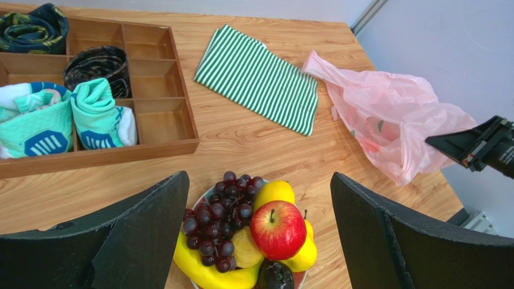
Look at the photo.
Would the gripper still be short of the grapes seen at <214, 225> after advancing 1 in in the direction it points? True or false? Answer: True
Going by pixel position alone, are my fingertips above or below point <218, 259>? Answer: Above
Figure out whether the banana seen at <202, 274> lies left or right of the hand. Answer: left
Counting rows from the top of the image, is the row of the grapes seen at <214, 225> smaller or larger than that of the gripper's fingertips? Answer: Larger
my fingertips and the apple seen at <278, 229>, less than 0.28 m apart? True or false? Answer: True
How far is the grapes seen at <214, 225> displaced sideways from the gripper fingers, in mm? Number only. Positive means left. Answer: 60
